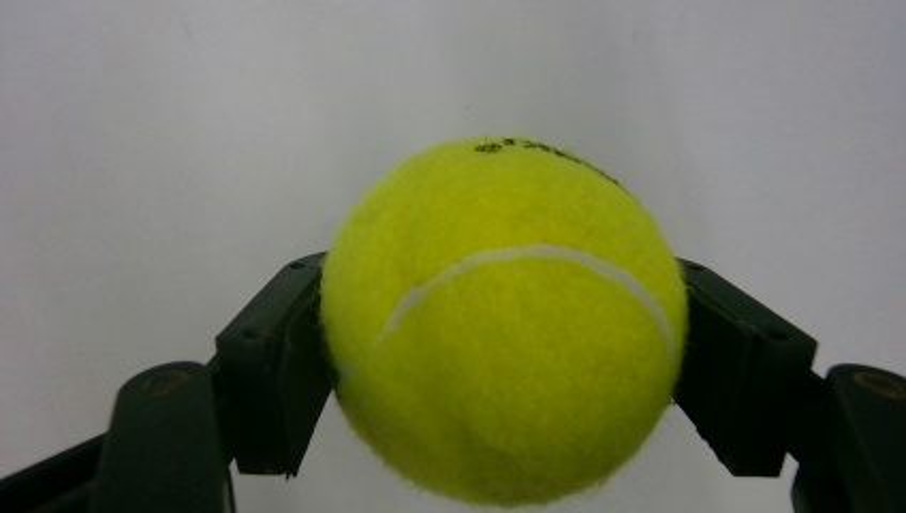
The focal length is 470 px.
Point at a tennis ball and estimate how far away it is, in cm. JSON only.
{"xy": [505, 291], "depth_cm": 6.3}
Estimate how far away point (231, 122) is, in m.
0.16
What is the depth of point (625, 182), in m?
0.18
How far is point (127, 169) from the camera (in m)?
0.15
